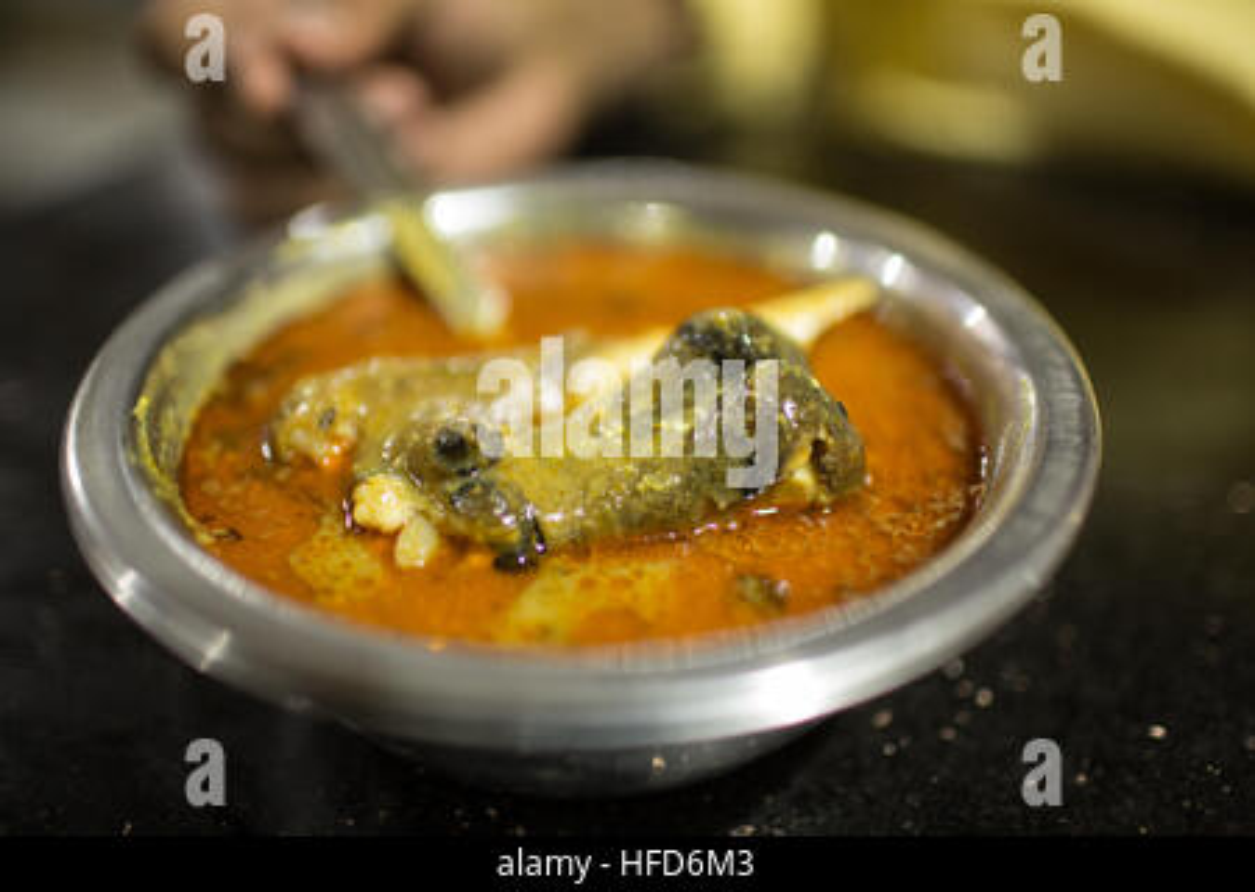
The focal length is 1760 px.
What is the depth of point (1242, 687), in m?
0.321
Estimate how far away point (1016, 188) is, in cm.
50.3
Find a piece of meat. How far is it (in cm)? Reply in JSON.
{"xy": [609, 475], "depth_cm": 29.0}
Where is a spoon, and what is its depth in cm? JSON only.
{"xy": [400, 207], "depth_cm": 38.1}
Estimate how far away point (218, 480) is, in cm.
30.7
